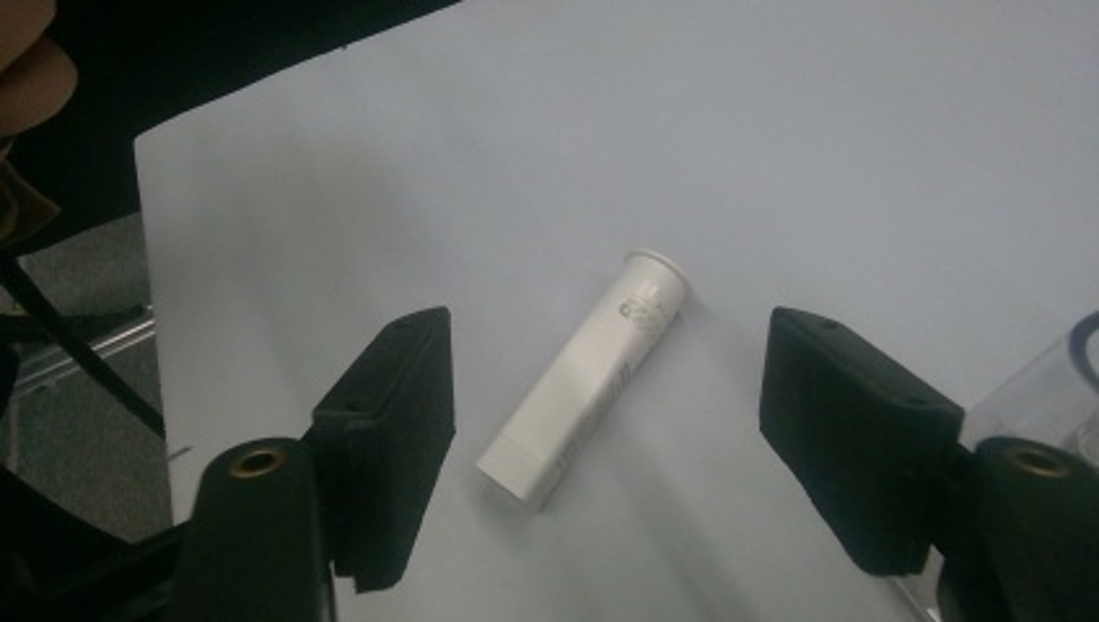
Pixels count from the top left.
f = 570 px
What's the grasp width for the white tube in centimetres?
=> 2.2 centimeters
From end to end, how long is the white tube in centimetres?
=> 8.8 centimeters
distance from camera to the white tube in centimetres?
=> 16.2 centimeters
